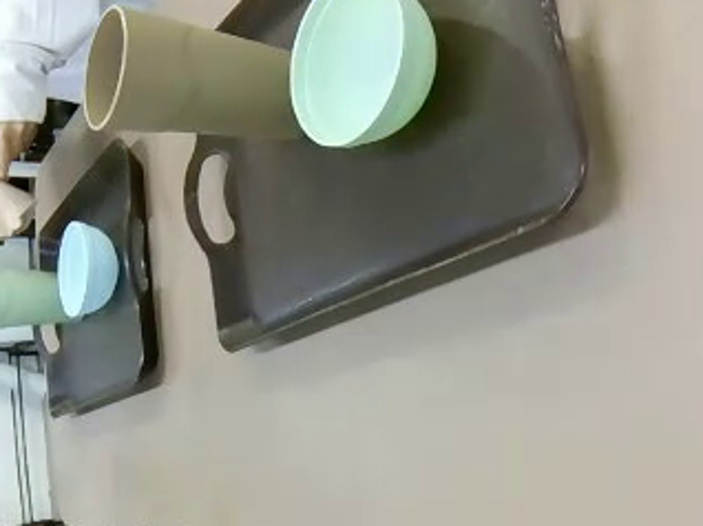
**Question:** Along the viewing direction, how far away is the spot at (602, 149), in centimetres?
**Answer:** Maybe 40.2cm.

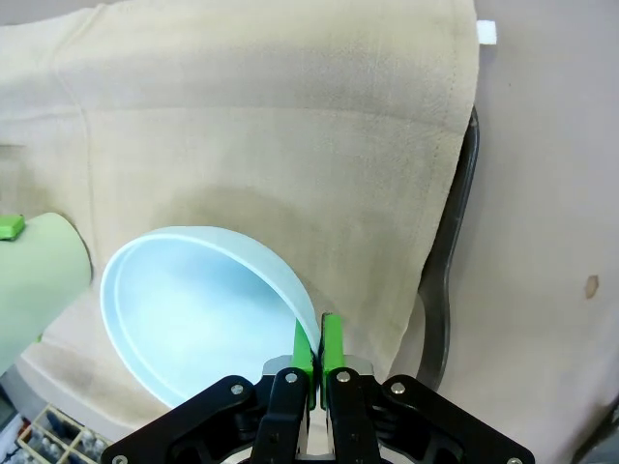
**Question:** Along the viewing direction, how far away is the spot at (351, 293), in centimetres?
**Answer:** Maybe 17.1cm.

